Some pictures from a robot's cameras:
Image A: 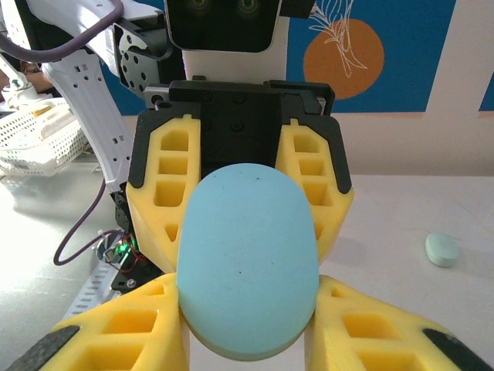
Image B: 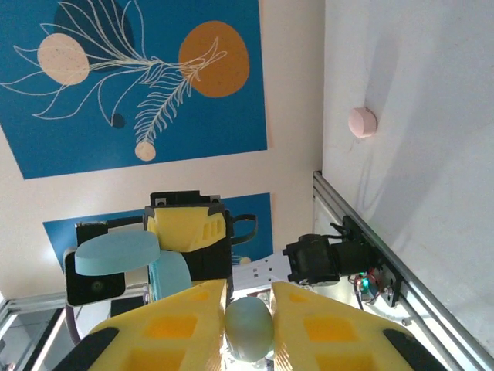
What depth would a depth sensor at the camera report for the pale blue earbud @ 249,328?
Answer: The camera is 8 cm from the pale blue earbud @ 249,328.
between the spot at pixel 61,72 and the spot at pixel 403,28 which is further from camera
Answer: I think the spot at pixel 61,72.
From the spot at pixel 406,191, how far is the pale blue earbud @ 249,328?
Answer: About 41 cm, straight-line.
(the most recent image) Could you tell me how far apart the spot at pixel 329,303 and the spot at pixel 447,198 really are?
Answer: Somewhere around 35 cm.
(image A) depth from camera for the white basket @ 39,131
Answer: That's 80 cm.
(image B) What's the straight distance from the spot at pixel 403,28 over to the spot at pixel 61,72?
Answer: Close to 67 cm.
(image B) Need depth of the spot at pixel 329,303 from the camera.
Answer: It's roughly 7 cm from the lens.
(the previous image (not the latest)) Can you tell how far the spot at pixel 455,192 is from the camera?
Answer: It's about 62 cm away.
